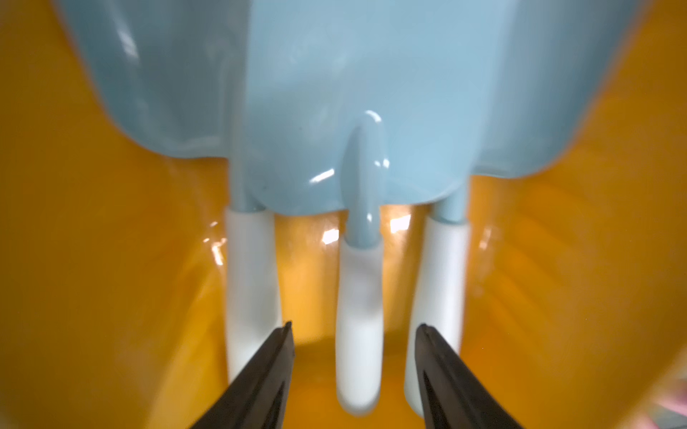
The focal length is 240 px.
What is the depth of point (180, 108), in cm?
7.1
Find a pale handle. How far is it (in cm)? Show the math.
Pixel: (440, 289)
Endpoints: (411, 315), (462, 321)
Size in the image = √((462 − 411)² + (321 − 315)²) = 51 px
Physical size ≈ 2.1 cm
Distance from the camera = focal length × physical size / size in the image = 240 × 2.1 / 51 = 9.9 cm
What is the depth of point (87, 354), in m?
0.061
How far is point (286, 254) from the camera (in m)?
0.110
